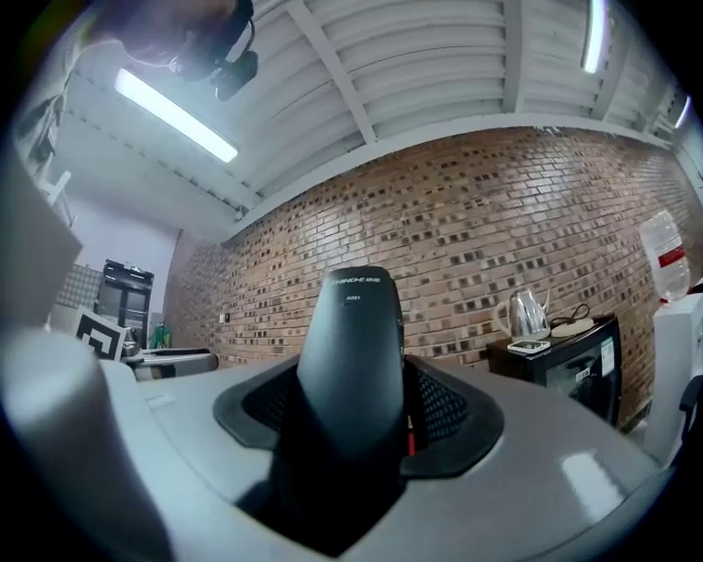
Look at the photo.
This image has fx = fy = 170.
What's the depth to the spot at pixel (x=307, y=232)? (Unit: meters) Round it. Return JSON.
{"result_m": 1.22}
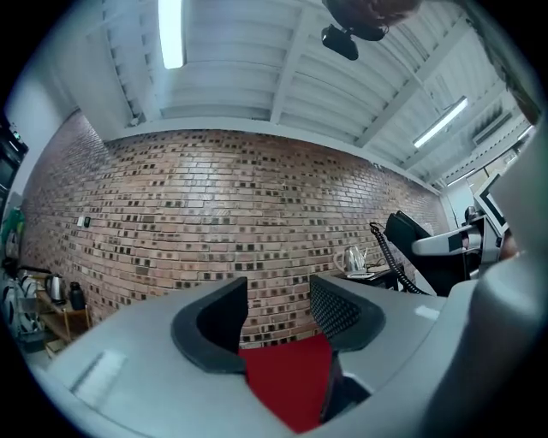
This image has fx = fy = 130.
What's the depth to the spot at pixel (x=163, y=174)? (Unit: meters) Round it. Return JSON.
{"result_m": 0.81}
